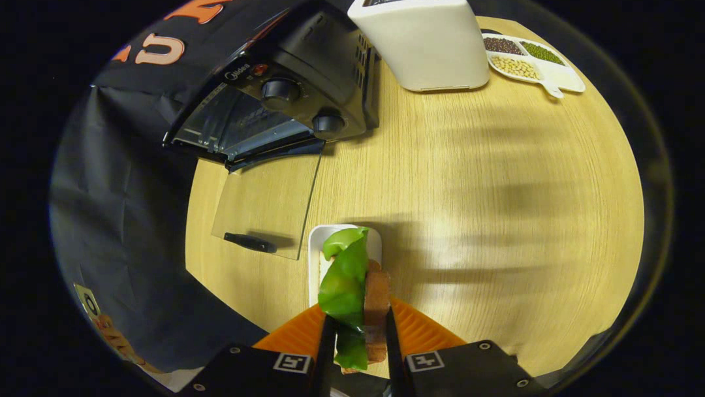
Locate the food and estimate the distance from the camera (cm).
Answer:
(354, 297), 10.7 cm

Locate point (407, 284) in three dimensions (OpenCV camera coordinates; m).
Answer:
(0.062, 0.109, 0.216)

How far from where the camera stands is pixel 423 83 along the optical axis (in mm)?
219

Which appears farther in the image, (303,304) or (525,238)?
(303,304)

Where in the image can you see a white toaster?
(423,34)

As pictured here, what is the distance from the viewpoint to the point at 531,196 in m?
0.161

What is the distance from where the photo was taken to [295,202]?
322mm

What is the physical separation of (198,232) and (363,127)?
2.138 ft

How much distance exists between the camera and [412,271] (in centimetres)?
21.5

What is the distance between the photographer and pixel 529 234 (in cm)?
15.6

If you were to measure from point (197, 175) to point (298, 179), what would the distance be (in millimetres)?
602

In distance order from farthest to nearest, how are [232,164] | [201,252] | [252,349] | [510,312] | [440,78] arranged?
[201,252] > [232,164] > [440,78] > [510,312] > [252,349]

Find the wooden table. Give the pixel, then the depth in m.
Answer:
(487,198), 0.187 m

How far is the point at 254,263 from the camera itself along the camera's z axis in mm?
365

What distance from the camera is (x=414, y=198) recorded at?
0.229 meters

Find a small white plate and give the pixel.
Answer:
[318, 244]

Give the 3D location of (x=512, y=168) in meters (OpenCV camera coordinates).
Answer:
(0.167, -0.040, 0.176)

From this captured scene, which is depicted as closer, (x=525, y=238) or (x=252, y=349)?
(x=252, y=349)

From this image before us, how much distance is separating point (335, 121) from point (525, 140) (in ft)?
0.709

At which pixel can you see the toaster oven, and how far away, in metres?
(279, 95), 0.163 metres

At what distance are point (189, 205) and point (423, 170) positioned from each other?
2.782ft

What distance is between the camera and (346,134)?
262 mm
